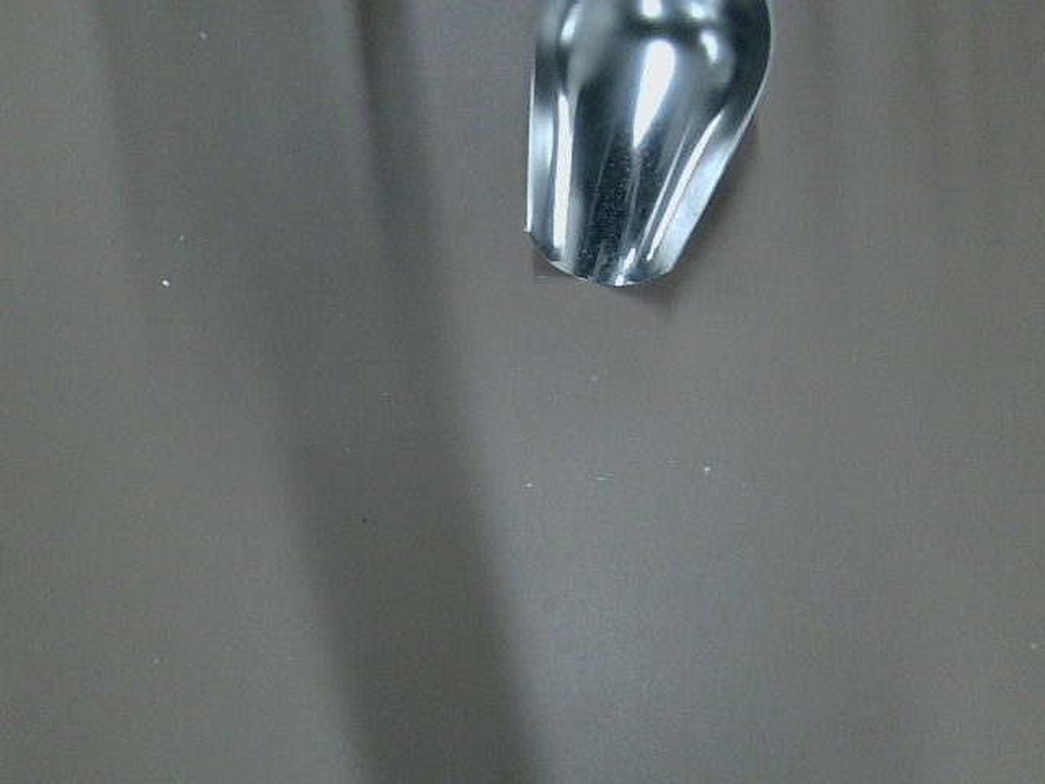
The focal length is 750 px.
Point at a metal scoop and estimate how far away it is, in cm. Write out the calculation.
Location: (647, 85)
Opposite edges: (529, 137), (737, 144)
Size in pixels = √((737 − 529)² + (144 − 137)²) = 208 px
True size ≈ 8.9 cm
Depth = focal length × true size ÷ size in pixels = 750 × 8.9 ÷ 208 = 32.1 cm
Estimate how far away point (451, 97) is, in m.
0.352
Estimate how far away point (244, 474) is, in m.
0.372
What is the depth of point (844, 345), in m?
0.351
